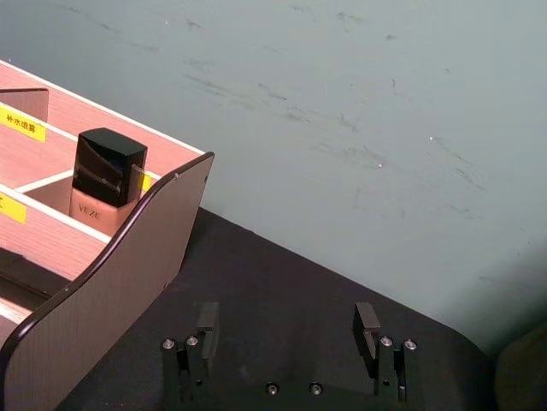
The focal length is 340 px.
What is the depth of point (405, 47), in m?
0.359
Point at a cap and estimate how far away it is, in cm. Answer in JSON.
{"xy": [108, 164], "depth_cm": 21.6}
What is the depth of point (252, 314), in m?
0.337
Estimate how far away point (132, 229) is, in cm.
20.2
